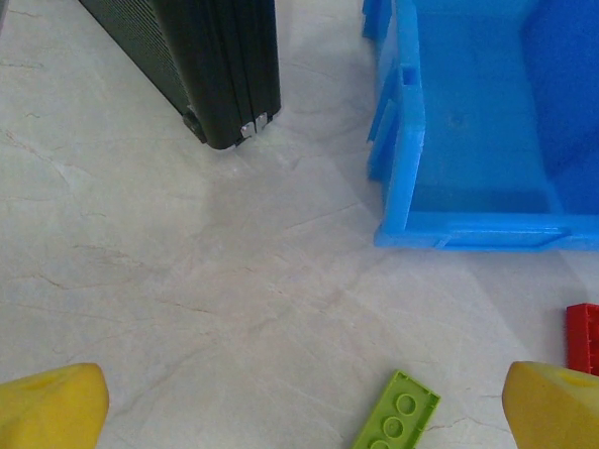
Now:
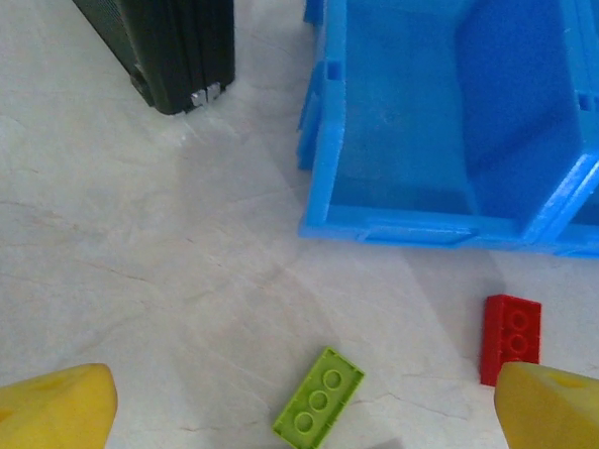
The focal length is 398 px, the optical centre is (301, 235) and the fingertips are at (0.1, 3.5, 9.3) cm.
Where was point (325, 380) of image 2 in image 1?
[399, 405]
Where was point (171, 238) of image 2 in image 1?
[230, 268]
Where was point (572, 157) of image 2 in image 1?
out of view
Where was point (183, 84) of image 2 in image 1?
[232, 117]
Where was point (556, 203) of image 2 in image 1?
out of view
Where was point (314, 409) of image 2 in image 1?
[389, 436]
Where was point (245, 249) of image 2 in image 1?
[304, 274]
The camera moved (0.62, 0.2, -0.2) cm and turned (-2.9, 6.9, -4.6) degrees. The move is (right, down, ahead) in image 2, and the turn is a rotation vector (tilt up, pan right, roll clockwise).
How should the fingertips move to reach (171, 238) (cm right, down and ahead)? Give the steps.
Same point in image 1: (230, 268)
Lens distortion: small
With the camera's turn undone = (230, 268) rotated by (2.9, -6.9, 4.6) degrees = (178, 241)
Disparity in x = 178 − 171 = 7 px, too small to triangulate
Depth ≈ 27.7 cm
Right of the camera = (x − centre x) × depth ÷ focal length = (171 − 301) × 27.7 ÷ 398 = -9.0 cm
Down from the camera = (y − centre y) × depth ÷ focal length = (238 − 235) × 27.7 ÷ 398 = 0.2 cm
Offset = (right, down, depth) − fingertips = (-9.0, 0.2, 27.7) − (0.1, 3.5, 9.3) = (-9.1, -3.3, 18.4) cm
Would the fingertips close on that exact spot? no
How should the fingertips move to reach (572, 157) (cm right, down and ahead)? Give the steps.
Same point in image 1: out of view, so can't triangulate
Depth ≈ 22.0 cm
Right of the camera ≈ 15.2 cm
Down from the camera ≈ -4.3 cm
Offset = (right, down, depth) − fingertips = (15.2, -4.3, 22.0) − (0.1, 3.5, 9.3) = (15.1, -7.8, 12.7) cm
Would the fingertips close on that exact spot? no
